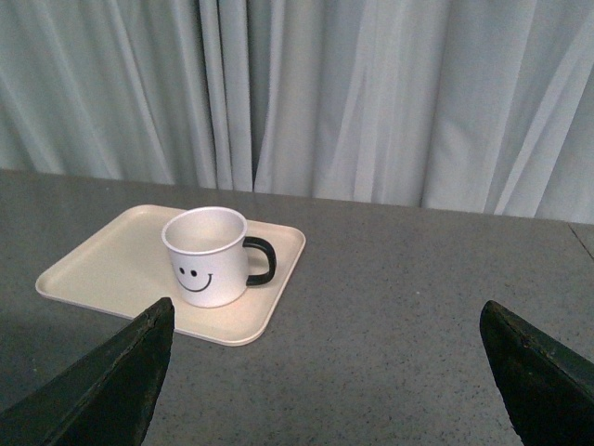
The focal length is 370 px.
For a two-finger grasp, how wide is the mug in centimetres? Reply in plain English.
From the image, the width of the mug is estimated at 10.0 centimetres.
